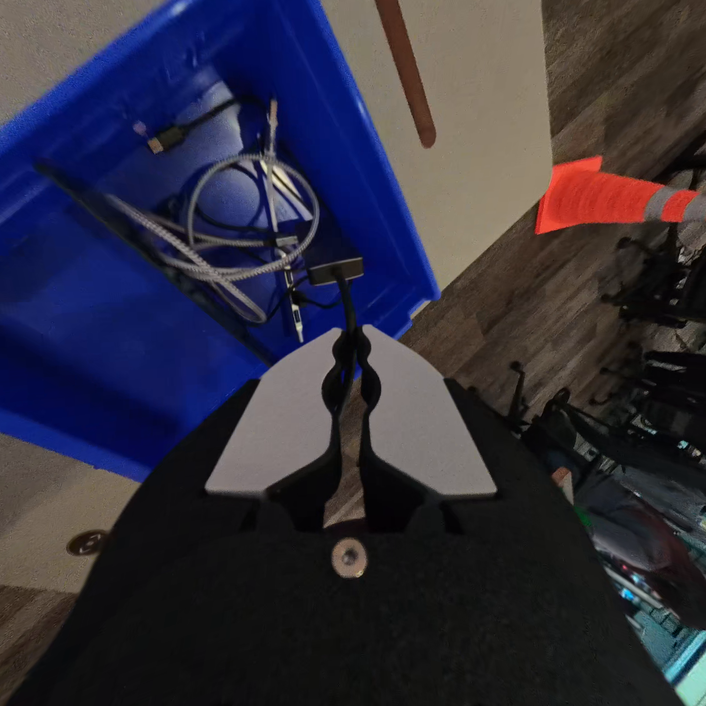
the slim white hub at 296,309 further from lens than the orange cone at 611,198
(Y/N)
N
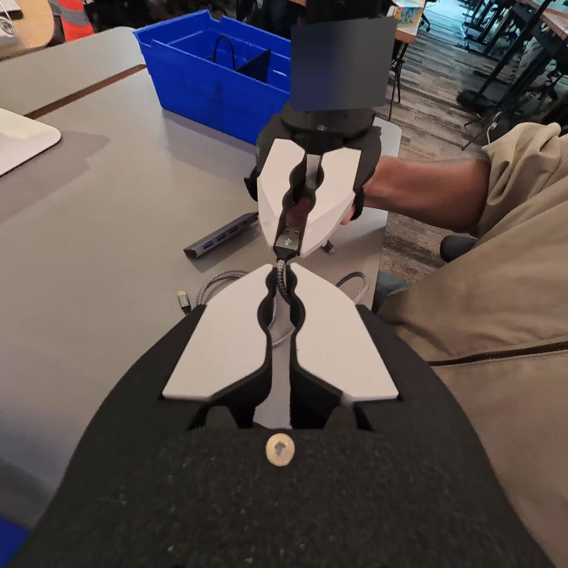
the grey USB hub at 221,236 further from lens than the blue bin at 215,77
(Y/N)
N
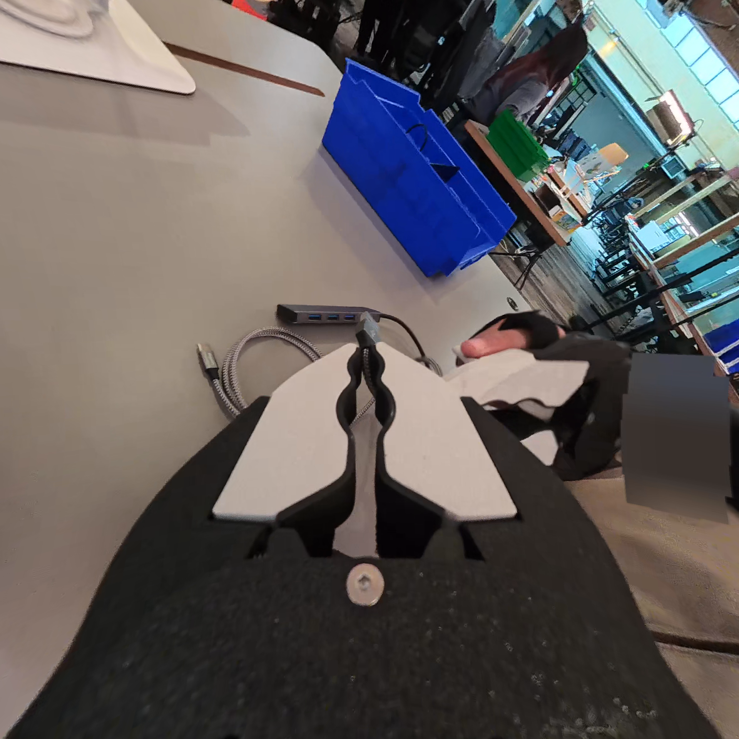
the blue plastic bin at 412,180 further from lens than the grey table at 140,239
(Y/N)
Y
